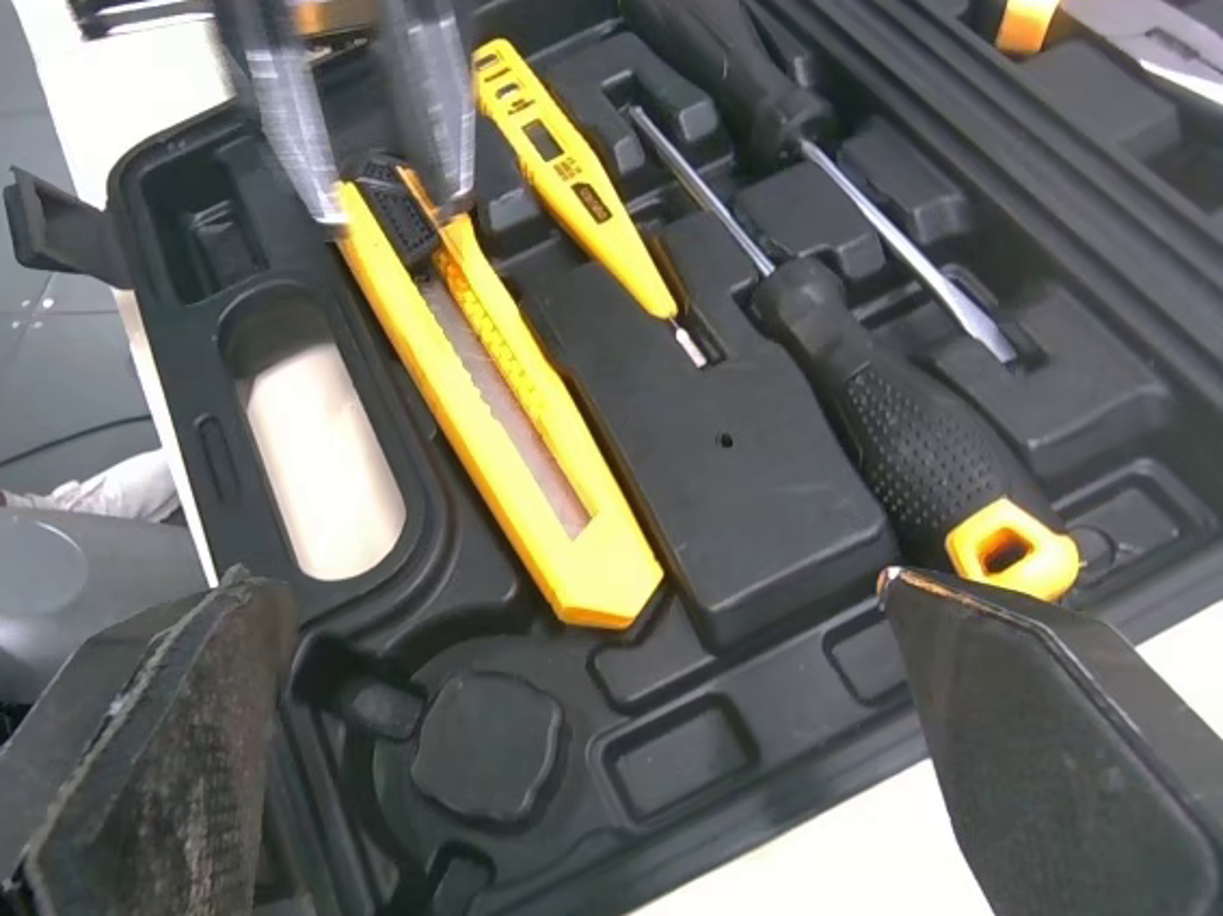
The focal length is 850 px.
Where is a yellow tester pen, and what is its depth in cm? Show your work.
Position in the image: (565, 160)
Edges: (546, 207), (601, 165)
Size in the image = sqrt((601 - 546)^2 + (207 - 165)^2) = 69 px
Physical size: about 1.7 cm
Distance = focal length * physical size / size in the image = 850 * 1.7 / 69 = 20.9 cm
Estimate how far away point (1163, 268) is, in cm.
16.3
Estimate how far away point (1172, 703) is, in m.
0.07
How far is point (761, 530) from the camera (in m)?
0.16
